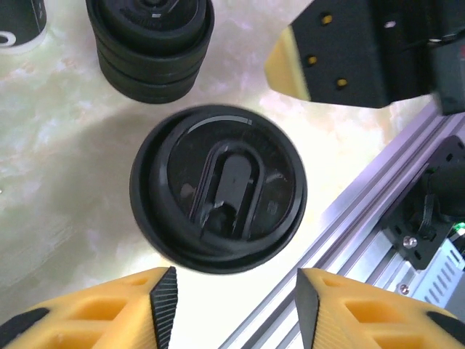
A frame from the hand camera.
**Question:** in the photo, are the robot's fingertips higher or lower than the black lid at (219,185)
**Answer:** lower

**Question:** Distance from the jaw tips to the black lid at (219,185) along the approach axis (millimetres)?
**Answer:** 48

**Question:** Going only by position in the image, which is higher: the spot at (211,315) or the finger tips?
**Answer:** the finger tips

